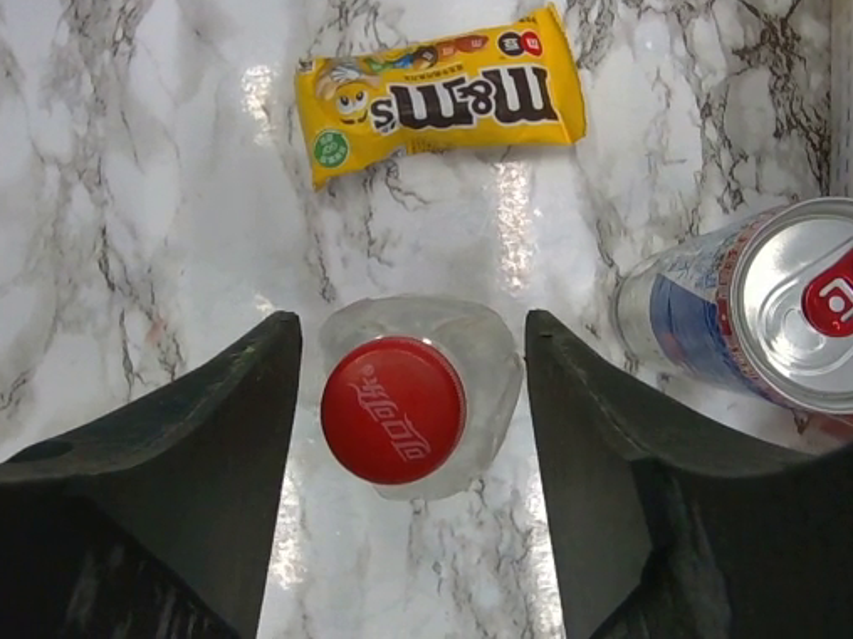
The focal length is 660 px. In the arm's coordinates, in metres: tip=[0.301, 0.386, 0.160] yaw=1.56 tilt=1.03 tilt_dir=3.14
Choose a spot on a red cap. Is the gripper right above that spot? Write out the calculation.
Red cap: at (393, 405)
Where the gripper would land: (410, 327)
Error right in the image ≈ -0.003 m
Error up in the image ≈ -0.016 m
Image right, in the arm's axes = (cos(yaw), sin(yaw)) = (cos(1.56), sin(1.56)) = (0.011, 1.000)
Image up, in the arm's axes = (-sin(yaw), cos(yaw)) = (-1.000, 0.011)
Move = error right * image right + error up * image up = -0.003 * (0.011, 1.000) + (-0.016) * (-1.000, 0.011) = (0.016, -0.003) m
New position = tip + move = (0.301, 0.386) + (0.016, -0.003) = (0.317, 0.383) m
Length of the move = sqrt(0.016^2 + (-0.003)^2) = 0.016 m
Lined up (within 0.02 m)? 0.016 < 0.02, so yes
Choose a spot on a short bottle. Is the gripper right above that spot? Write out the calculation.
Short bottle: at (423, 383)
Where the gripper would land: (410, 327)
Error right in the image ≈ 0.003 m
Error up in the image ≈ -0.012 m
Image right, in the arm's axes = (cos(yaw), sin(yaw)) = (cos(1.56), sin(1.56)) = (0.011, 1.000)
Image up, in the arm's axes = (-sin(yaw), cos(yaw)) = (-1.000, 0.011)
Move = error right * image right + error up * image up = 0.003 * (0.011, 1.000) + (-0.012) * (-1.000, 0.011) = (0.012, 0.003) m
New position = tip + move = (0.301, 0.386) + (0.012, 0.003) = (0.313, 0.389) m
Length of the move = sqrt(0.012^2 + 0.003^2) = 0.012 m
Lined up (within 0.02 m)? 0.012 < 0.02, so yes
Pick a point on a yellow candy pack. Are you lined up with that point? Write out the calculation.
Yellow candy pack: at (494, 86)
Where the gripper would land: (410, 327)
Error right in the image ≈ 0.029 m
Error up in the image ≈ 0.104 m
Image right, in the arm's axes = (cos(yaw), sin(yaw)) = (cos(1.56), sin(1.56)) = (0.011, 1.000)
Image up, in the arm's axes = (-sin(yaw), cos(yaw)) = (-1.000, 0.011)
Move = error right * image right + error up * image up = 0.029 * (0.011, 1.000) + 0.104 * (-1.000, 0.011) = (-0.104, 0.030) m
New position = tip + move = (0.301, 0.386) + (-0.104, 0.030) = (0.197, 0.416) m
Length of the move = sqrt((-0.104)^2 + 0.030^2) = 0.108 m
Lined up (within 0.02 m)? 0.108 >= 0.02, so no
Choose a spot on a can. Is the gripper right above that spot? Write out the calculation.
Can: at (811, 304)
Where the gripper would land: (410, 327)
Error right in the image ≈ 0.094 m
Error up in the image ≈ 0.004 m
Image right, in the arm's axes = (cos(yaw), sin(yaw)) = (cos(1.56), sin(1.56)) = (0.011, 1.000)
Image up, in the arm's axes = (-sin(yaw), cos(yaw)) = (-1.000, 0.011)
Move = error right * image right + error up * image up = 0.094 * (0.011, 1.000) + 0.004 * (-1.000, 0.011) = (-0.003, 0.094) m
New position = tip + move = (0.301, 0.386) + (-0.003, 0.094) = (0.298, 0.480) m
Length of the move = sqrt((-0.003)^2 + 0.094^2) = 0.094 m
Lined up (within 0.02 m)? 0.094 >= 0.02, so no
